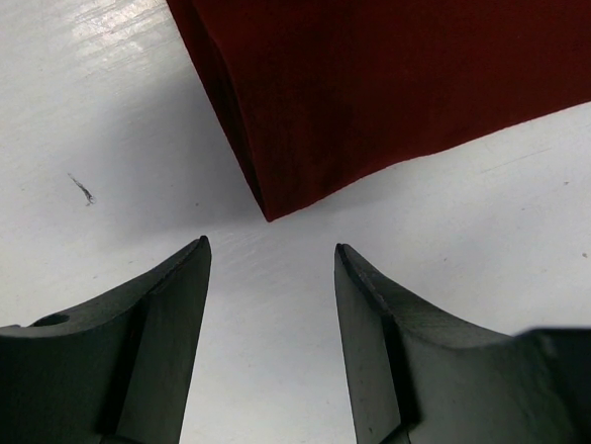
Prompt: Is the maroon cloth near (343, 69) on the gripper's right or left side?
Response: right

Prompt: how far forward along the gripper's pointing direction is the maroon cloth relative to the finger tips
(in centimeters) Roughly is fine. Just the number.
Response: 4

